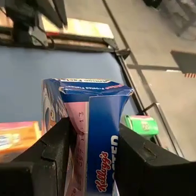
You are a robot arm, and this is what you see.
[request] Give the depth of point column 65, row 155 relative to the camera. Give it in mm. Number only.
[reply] 80
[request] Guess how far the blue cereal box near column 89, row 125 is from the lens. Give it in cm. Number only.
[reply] 8.3
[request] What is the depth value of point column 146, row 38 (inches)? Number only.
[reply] 108.1
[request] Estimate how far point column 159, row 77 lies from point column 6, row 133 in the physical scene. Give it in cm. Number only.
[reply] 231.6
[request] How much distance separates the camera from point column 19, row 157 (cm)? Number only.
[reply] 5.9
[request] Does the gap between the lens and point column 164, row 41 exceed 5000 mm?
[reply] No
